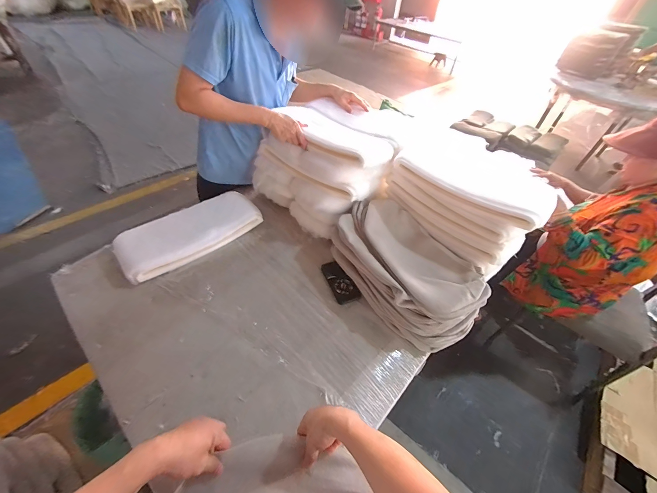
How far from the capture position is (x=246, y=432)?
24.52 inches

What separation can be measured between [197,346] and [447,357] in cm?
126.1

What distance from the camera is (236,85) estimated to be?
0.890 m

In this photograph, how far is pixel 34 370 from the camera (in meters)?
1.426

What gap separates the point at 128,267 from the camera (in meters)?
0.833

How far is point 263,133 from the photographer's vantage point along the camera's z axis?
1.047 metres

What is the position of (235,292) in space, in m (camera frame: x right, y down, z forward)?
(-0.287, 0.142, 0.865)

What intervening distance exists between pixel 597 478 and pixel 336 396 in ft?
4.425

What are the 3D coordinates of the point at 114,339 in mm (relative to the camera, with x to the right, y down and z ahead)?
(-571, 247, 743)

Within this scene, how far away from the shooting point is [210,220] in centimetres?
100.3

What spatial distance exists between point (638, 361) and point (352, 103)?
161.1cm

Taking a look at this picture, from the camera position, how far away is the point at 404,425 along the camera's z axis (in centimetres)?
135.9

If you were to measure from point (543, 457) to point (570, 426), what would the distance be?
27.1 centimetres

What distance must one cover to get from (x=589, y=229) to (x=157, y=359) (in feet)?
5.168

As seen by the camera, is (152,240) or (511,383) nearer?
(152,240)

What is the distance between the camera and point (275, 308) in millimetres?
833

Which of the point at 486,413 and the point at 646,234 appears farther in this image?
the point at 486,413

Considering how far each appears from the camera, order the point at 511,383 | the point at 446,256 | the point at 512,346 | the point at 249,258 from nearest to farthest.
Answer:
the point at 446,256, the point at 249,258, the point at 511,383, the point at 512,346

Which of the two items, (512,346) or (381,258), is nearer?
(381,258)

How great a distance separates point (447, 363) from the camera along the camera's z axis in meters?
1.472

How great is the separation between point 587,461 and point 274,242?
1710mm

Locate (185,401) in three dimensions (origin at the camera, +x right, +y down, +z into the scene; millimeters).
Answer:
(-336, 364, 655)

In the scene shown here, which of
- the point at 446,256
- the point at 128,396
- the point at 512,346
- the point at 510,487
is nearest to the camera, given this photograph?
the point at 128,396
